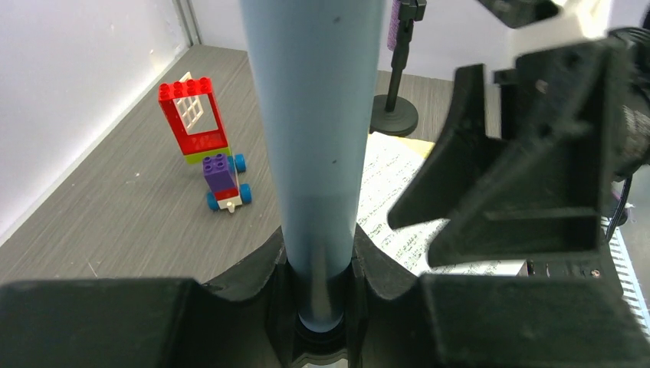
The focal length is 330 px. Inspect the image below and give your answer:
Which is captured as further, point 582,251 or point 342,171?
point 582,251

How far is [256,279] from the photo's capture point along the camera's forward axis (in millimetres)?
79

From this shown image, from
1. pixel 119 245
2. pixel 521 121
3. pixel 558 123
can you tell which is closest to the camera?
pixel 558 123

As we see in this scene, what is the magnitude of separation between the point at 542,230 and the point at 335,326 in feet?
0.37

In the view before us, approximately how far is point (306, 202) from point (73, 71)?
636 mm

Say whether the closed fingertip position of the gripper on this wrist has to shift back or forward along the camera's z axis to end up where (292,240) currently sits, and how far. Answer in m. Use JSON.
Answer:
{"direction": "back", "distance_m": 0.060}

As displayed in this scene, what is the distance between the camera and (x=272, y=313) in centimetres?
8.1

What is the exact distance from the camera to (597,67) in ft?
0.45

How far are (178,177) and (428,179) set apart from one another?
43.1 cm

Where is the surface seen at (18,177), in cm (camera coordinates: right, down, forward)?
(-44.6, -1.3, 47.8)

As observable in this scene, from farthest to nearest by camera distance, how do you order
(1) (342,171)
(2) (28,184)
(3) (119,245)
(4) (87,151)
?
(4) (87,151), (2) (28,184), (3) (119,245), (1) (342,171)

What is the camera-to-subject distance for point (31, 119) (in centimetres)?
48.3

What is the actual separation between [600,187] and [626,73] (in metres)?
0.05

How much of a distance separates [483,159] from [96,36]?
645 millimetres

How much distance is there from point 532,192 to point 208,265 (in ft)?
1.28

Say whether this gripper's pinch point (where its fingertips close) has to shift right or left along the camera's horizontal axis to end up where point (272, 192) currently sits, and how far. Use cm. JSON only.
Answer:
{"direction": "left", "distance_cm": 7.8}

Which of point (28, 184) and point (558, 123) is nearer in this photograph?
point (558, 123)

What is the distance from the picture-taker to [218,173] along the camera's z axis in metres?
0.43

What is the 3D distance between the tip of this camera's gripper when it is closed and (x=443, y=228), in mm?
63

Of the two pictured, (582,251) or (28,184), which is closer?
(582,251)

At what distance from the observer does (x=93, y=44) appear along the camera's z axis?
0.56 meters

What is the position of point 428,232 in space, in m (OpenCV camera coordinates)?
(0.147, 0.065, 0.466)

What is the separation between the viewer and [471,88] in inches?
8.44

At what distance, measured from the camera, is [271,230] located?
1.538 feet

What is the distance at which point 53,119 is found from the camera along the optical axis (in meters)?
0.51

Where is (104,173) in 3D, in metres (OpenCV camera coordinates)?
(-0.356, -0.020, 0.531)

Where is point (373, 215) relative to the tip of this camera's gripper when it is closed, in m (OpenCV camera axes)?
(0.074, 0.025, 0.333)
